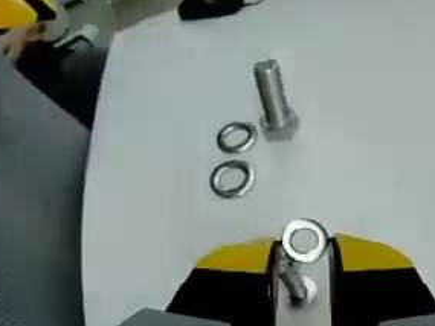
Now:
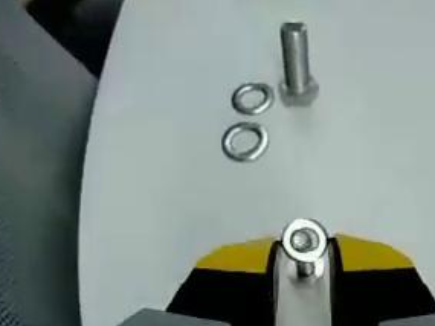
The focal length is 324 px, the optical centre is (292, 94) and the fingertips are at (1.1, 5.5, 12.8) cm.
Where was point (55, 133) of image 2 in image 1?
[53, 186]
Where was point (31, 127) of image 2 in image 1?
[29, 180]
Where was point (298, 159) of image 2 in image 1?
[285, 187]
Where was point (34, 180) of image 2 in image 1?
[35, 231]
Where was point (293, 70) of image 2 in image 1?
[272, 106]
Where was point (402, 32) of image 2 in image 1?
[378, 56]
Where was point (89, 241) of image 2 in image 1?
[92, 274]
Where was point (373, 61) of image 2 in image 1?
[350, 87]
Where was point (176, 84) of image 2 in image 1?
[163, 129]
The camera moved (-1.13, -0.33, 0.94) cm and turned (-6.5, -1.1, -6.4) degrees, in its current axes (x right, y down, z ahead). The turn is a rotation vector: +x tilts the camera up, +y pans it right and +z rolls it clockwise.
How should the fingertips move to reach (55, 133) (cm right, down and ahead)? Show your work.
In image 1: (53, 186)
Lens distortion: too large to triangulate
Depth by eye ≈ 23.4 cm
Right of the camera ≈ -21.5 cm
Down from the camera ≈ 3.6 cm
From the fingertips = (right, down, depth) − fingertips = (-21.5, 3.6, 23.4) − (1.1, 5.5, 12.8) = (-22.6, -1.9, 10.6) cm
Between the fingers? no
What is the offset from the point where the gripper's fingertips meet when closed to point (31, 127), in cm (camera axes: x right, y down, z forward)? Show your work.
In image 1: (29, 180)
Lens distortion: too large to triangulate
Depth by eye ≈ 20.9 cm
Right of the camera ≈ -22.4 cm
Down from the camera ≈ 2.8 cm
From the fingertips = (right, down, depth) − fingertips = (-22.4, 2.8, 20.9) − (1.1, 5.5, 12.8) = (-23.5, -2.7, 8.1) cm
Between the fingers? no
